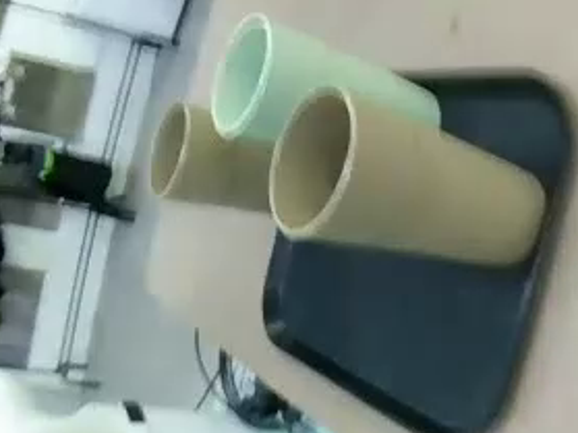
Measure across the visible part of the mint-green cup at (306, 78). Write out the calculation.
True span ≈ 14.3 cm
Endpoints: (216, 78), (405, 78)
Span in pixels = 405 − 216 = 189 px
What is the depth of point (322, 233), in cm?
40.1
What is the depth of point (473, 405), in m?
0.495
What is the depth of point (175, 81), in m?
3.840
